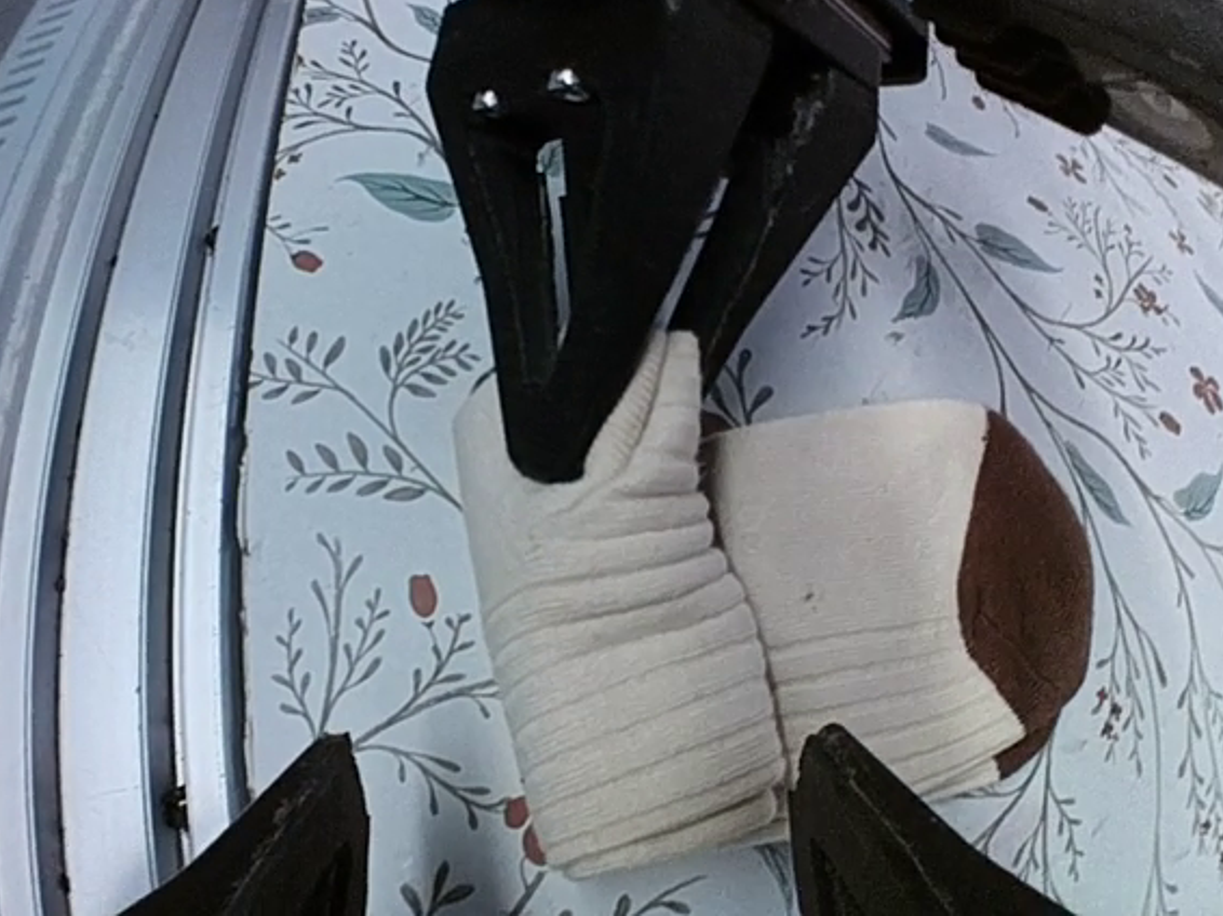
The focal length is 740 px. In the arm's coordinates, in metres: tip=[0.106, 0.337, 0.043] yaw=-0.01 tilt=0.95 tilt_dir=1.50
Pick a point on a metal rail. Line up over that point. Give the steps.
Metal rail: at (96, 420)
Going straight down, the gripper lands at: (579, 769)
Gap right in the picture ≈ -0.109 m
Gap up in the picture ≈ 0.069 m
Picture right, in the arm's axes = (cos(yaw), sin(yaw)) = (cos(-0.01), sin(-0.01)) = (1.000, -0.010)
Picture up, in the arm's axes = (-sin(yaw), cos(yaw)) = (0.010, 1.000)
Move = gap right * picture right + gap up * picture up = -0.109 * (1.000, -0.010) + 0.069 * (0.010, 1.000) = (-0.108, 0.070) m
Target = tip + move = (0.106, 0.337) + (-0.108, 0.070) = (-0.002, 0.407) m
Distance to move = sqrt((-0.108)^2 + 0.070^2) = 0.129 m
Lined up to begin with (within 0.02 m)? 0.129 >= 0.02, so no
